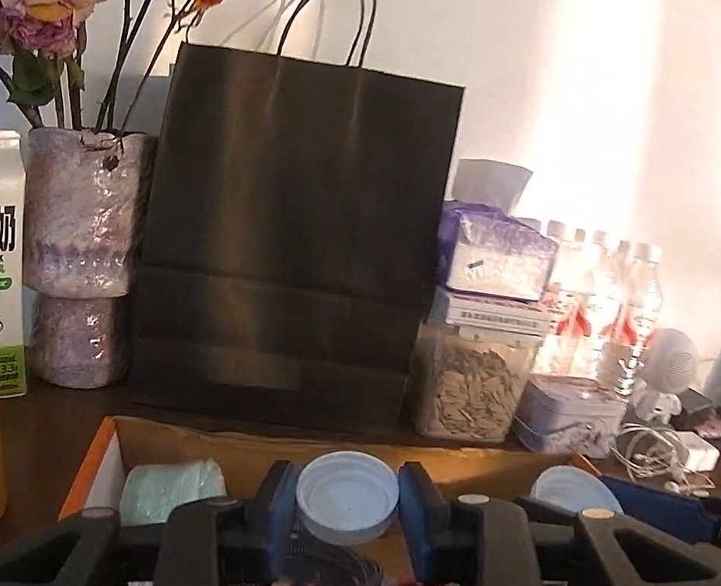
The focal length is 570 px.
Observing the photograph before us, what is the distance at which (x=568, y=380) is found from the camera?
59.3cm

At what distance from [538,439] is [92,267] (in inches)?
17.63

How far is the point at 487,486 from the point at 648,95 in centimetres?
51.2

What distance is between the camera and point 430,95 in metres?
0.46

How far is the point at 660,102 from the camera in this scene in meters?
0.61

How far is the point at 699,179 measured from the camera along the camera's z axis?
64.0 cm

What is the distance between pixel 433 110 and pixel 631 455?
1.341 ft

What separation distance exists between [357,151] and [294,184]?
0.06 metres

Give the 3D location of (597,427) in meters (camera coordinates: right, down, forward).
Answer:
(0.243, 0.134, 0.541)

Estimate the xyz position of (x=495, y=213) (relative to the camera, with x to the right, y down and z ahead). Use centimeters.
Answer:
(11.5, -6.9, 47.9)

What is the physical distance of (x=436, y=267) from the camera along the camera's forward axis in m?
0.49

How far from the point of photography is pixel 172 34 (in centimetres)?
51.7

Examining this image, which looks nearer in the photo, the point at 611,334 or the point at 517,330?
the point at 517,330

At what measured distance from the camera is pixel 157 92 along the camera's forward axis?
51.7 cm

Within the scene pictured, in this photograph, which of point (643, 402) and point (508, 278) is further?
point (643, 402)

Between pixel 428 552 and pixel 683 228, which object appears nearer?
pixel 428 552

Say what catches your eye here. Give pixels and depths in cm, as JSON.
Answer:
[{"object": "black paper bag", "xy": [292, 238], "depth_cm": 48.8}, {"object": "tin", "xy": [572, 423], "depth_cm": 53.2}, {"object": "round white cap", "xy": [347, 495], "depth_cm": 13.4}, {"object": "seed jar", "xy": [469, 392], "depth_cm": 52.6}, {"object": "open cardboard box", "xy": [93, 469], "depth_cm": 26.7}]

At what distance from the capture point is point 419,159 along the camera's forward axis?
1.563ft
